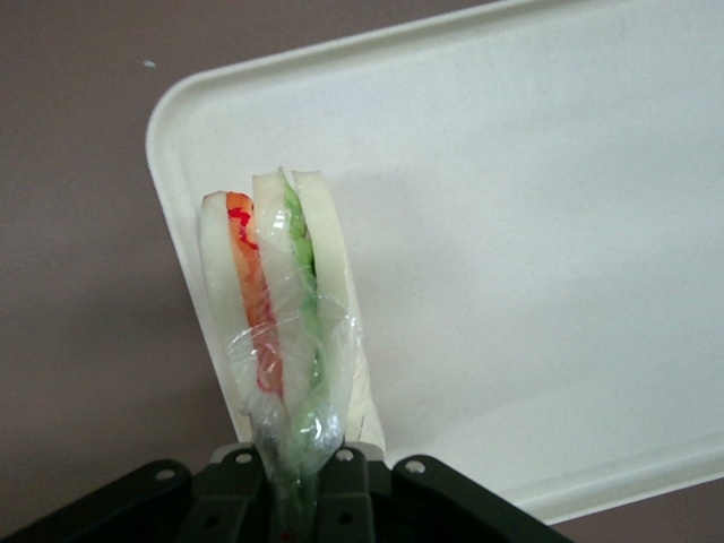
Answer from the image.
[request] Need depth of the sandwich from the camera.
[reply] About 12.3 centimetres
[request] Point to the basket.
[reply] Not in frame
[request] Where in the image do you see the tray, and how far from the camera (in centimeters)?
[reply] (543, 226), 22.3 centimetres
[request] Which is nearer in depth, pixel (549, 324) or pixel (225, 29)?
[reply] Pixel (225, 29)
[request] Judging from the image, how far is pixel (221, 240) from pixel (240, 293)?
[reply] About 1.7 centimetres
